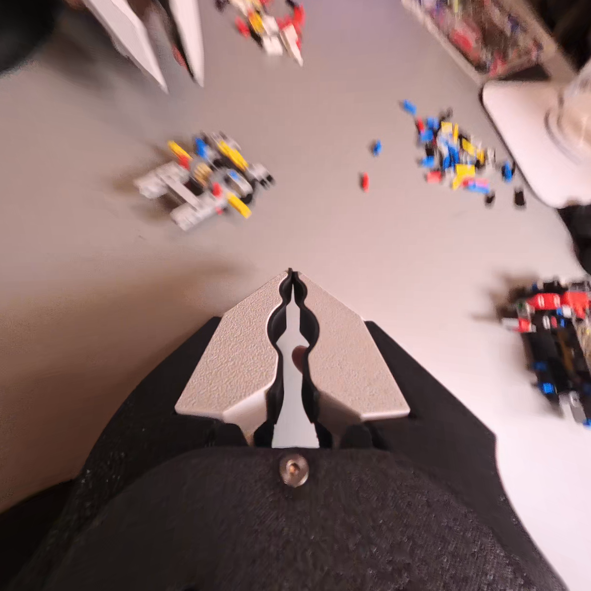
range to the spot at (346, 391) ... 69 mm
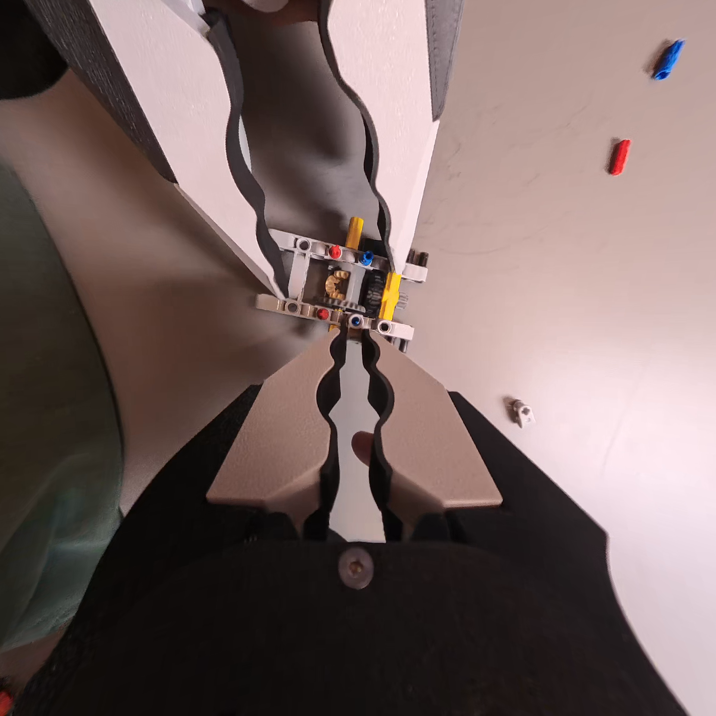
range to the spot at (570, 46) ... 149 mm
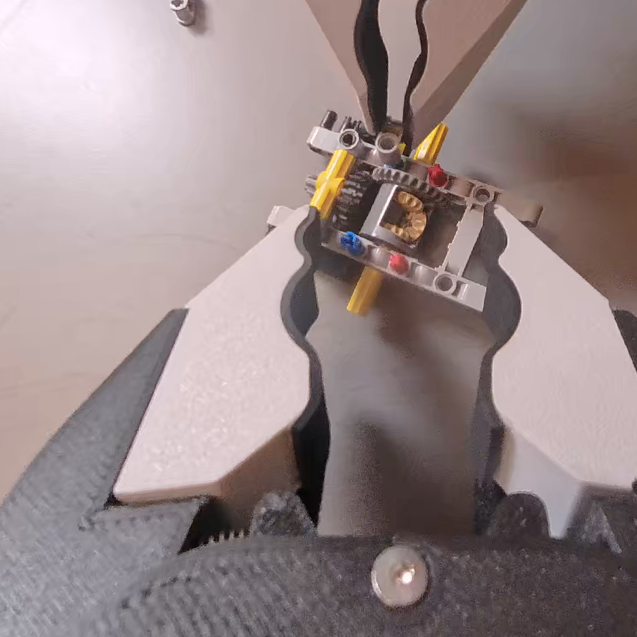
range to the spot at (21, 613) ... 62 mm
